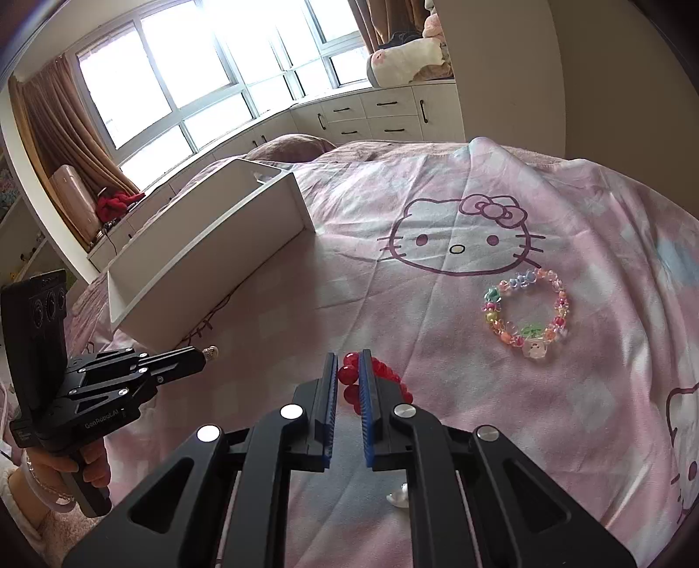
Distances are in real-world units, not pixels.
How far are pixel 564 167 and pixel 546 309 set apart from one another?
0.857 feet

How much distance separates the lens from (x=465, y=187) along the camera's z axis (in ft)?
0.989

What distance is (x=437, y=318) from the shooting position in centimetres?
21.0

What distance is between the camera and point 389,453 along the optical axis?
0.067m

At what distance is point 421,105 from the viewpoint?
109.8 cm

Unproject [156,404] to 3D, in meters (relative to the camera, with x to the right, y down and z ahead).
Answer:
(-0.233, 0.138, 0.241)

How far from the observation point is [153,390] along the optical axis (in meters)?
0.137

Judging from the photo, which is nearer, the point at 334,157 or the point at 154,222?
the point at 154,222

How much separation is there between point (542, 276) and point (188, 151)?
255.4 centimetres

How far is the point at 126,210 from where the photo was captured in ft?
4.121

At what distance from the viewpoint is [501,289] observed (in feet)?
0.647

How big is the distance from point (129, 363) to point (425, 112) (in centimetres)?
147.8

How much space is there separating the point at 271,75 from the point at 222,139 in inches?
42.37

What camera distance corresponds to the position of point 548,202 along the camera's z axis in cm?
21.7

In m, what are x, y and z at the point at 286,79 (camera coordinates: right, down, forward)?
(-0.656, -2.193, 2.103)

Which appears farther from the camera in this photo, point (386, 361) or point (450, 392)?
point (386, 361)

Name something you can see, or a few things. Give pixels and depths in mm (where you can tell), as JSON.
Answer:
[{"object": "pastel bead bracelet", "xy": [524, 310]}, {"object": "white box", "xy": [205, 249], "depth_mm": 276}, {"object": "red bead bracelet", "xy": [347, 376]}]

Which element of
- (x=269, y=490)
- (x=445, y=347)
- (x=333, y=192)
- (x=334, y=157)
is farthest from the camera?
(x=334, y=157)
